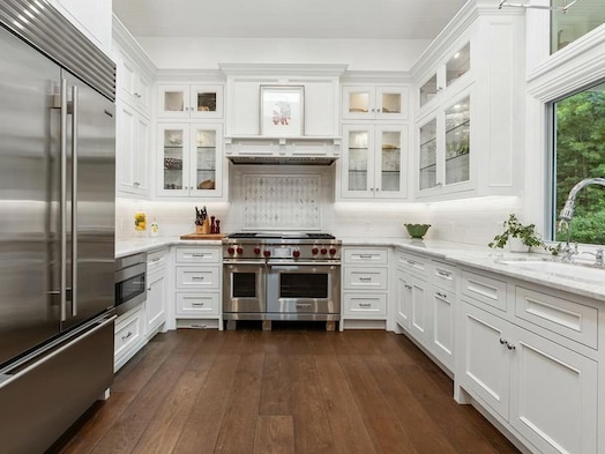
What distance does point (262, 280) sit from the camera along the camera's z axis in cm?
395

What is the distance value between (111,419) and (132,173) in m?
2.24

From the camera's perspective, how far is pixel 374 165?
4.44 meters

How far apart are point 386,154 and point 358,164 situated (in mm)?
330

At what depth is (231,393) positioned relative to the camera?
2522 millimetres

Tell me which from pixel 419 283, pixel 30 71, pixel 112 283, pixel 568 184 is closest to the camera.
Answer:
pixel 30 71

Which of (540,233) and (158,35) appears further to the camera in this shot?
(158,35)

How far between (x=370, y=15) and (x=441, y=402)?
3.85 meters

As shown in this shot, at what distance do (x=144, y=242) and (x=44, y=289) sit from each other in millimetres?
2006

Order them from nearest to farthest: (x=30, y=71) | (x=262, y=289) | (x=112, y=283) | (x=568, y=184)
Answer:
(x=30, y=71), (x=112, y=283), (x=568, y=184), (x=262, y=289)

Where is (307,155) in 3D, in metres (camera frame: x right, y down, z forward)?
(0.05, -0.75, 4.10)

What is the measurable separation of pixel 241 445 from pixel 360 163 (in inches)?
127

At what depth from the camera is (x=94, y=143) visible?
2009mm

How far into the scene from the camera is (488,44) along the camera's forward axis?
300 cm

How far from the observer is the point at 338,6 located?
4.20 meters

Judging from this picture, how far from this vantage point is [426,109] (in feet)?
13.3

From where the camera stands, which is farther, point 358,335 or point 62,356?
point 358,335

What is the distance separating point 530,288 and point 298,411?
4.61 feet

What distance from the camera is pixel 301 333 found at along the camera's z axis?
3897 millimetres

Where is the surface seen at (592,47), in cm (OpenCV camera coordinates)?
(169, -105, 238)

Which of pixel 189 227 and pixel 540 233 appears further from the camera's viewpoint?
pixel 189 227

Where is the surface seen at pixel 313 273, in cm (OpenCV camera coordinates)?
(11, 47, 399)

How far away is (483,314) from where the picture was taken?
88.4 inches
